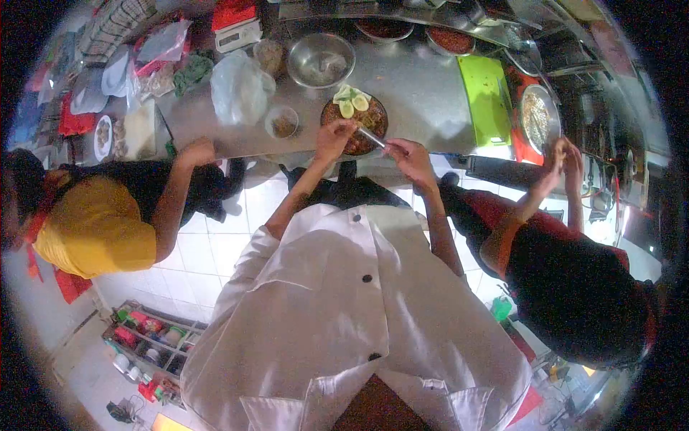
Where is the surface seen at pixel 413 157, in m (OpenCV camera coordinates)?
(0.152, -0.122, 0.430)

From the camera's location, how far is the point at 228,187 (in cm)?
141.0

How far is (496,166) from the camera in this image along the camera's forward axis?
842mm

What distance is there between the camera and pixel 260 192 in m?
1.469

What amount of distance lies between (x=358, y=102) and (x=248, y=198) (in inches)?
47.01

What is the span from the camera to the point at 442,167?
4.608ft

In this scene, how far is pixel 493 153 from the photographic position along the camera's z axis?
1.986 feet

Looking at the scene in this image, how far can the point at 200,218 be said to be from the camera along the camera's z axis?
1.526 m

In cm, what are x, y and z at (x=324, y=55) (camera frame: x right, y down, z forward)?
(-4.3, -45.4, 50.4)

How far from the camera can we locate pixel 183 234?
5.023 ft

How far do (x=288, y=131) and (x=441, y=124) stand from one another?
1.497ft

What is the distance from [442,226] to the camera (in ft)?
1.322

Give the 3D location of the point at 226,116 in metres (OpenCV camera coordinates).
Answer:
(-0.320, -0.284, 0.521)

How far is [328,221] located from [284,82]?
0.428 m

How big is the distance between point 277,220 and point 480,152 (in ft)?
2.186

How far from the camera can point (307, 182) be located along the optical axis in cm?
44.9
